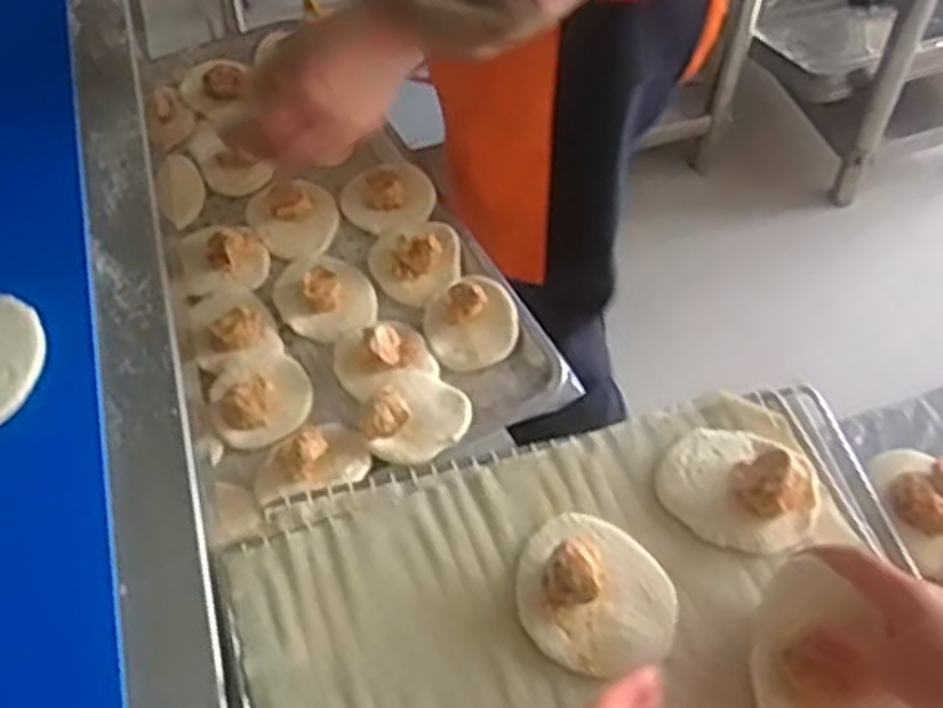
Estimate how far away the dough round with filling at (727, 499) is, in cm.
67.0
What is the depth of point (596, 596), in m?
0.593
